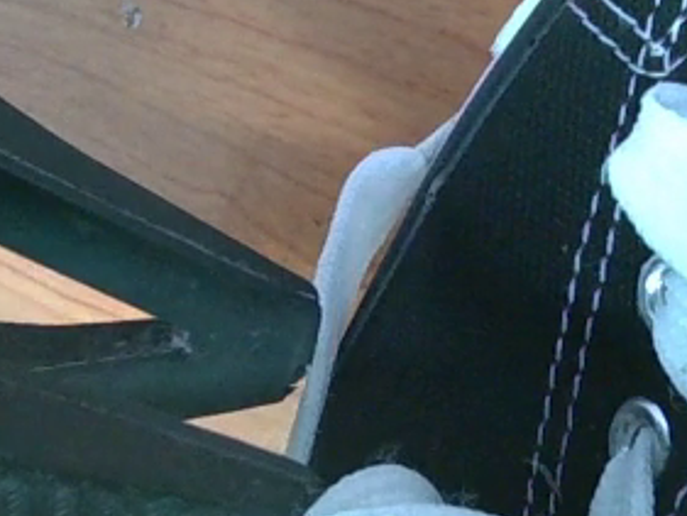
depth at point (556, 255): 106 millimetres
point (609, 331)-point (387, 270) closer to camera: Point (609, 331)
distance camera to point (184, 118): 172 millimetres
